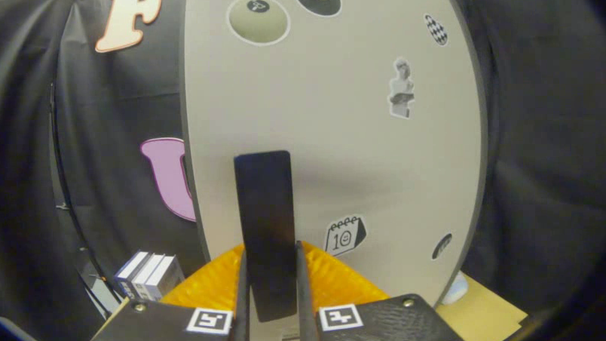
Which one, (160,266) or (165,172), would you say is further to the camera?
(165,172)

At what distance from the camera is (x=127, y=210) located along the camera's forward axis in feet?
1.928

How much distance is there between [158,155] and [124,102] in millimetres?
195

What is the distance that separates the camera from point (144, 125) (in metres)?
0.545

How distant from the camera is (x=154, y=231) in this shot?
2.034 feet

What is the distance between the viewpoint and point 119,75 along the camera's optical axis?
484mm

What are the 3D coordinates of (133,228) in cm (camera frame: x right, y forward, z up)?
(-50.3, 60.1, -22.0)

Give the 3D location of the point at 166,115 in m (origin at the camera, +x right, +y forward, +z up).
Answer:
(-0.346, 0.547, 0.155)

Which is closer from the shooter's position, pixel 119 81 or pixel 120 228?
pixel 119 81

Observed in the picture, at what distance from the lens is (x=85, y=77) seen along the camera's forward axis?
0.454m

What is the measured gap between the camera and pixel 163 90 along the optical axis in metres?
0.523

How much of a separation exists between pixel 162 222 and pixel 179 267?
6.30 inches

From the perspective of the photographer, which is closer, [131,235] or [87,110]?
[87,110]

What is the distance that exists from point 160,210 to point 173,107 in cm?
33.6

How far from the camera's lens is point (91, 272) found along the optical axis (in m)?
0.555

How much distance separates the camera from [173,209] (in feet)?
2.027

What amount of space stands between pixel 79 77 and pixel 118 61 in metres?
0.159
